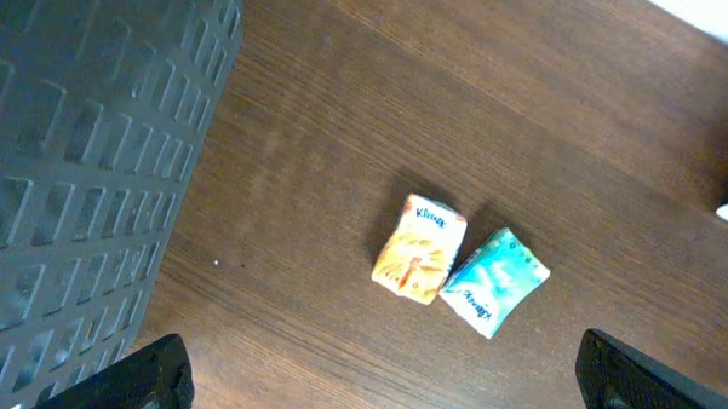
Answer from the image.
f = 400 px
[request] right of the claw: the grey basket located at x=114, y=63? Write 1 for yes and 0 for no.
[reply] 0
[request] Must the jaws be moved left so they line up with the packet located at x=416, y=258? Write 1 for yes and 0 for no.
[reply] 0
[request] Tell me the along-axis distance from the gripper's tips to the packet located at x=416, y=258. Report lengths in centimeters.
[reply] 19.2
[request] What is the vertical displacement of the grey basket from the gripper axis in the end effector's frame? Report lengths in centimeters. Count down as positive.
[reply] -5.7
